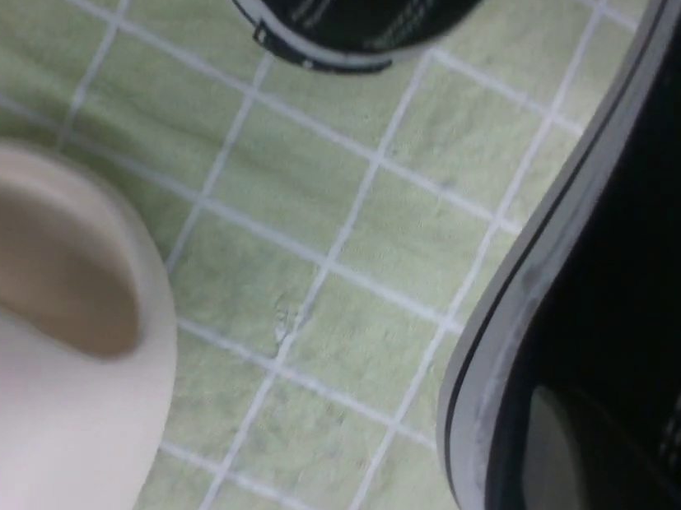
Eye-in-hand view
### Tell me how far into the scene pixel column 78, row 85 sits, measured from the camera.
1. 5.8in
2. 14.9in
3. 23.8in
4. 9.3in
4. 9.3in

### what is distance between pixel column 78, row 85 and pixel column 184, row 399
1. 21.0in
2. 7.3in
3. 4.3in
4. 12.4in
3. 4.3in

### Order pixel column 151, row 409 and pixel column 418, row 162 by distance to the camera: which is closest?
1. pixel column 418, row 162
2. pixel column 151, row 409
2. pixel column 151, row 409

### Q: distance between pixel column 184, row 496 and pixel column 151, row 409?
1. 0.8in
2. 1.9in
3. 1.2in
2. 1.9in

